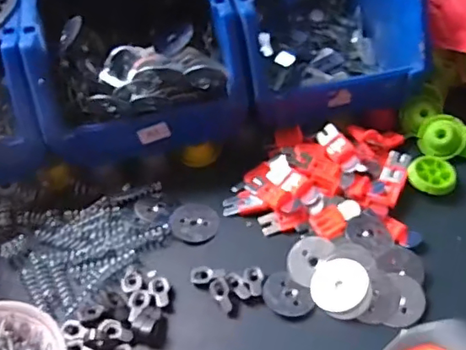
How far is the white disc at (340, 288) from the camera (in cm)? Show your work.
Endpoints: (340, 257), (340, 319)
Physical size ≈ 5.4 cm
Size in the image = 319 - 257 = 62 px
Focal length ≈ 540 px
Distance = focal length × physical size / size in the image = 540 × 5.4 / 62 = 47.0 cm
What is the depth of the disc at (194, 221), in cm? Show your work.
Endpoints: (168, 222), (220, 222)
Physical size ≈ 5.1 cm
Size in the image = 220 - 168 = 52 px
Distance = focal length × physical size / size in the image = 540 × 5.1 / 52 = 53.0 cm
